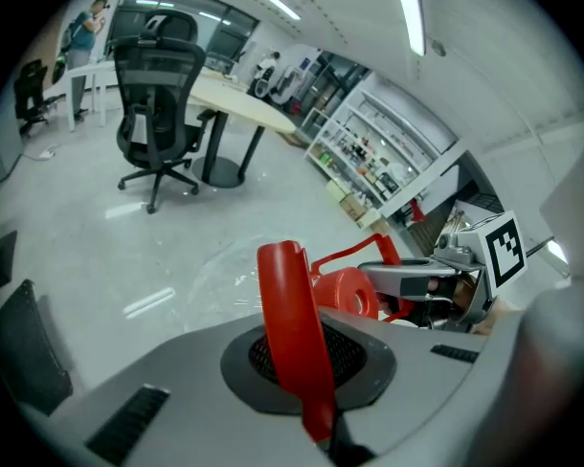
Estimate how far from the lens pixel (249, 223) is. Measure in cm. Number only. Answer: 127
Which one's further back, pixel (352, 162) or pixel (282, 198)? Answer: pixel (352, 162)
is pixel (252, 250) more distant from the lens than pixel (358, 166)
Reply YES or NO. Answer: NO
